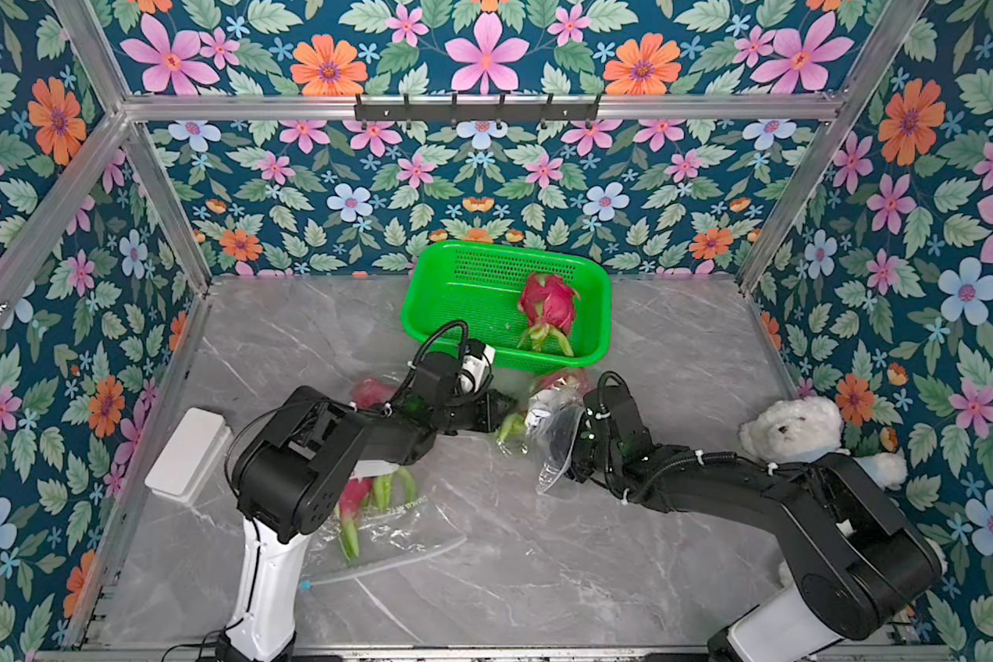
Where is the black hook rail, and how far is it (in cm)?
(499, 112), 93.2 cm
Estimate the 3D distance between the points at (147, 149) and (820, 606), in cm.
112.7
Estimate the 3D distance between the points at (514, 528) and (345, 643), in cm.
29.3
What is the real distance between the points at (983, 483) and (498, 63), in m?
0.884
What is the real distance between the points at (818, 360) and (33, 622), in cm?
131.6
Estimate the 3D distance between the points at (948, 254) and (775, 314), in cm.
39.8
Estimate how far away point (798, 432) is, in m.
0.873
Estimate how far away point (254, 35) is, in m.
0.865
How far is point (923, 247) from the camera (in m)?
0.816
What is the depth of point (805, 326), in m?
1.084
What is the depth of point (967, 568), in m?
0.754
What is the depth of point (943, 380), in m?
0.793
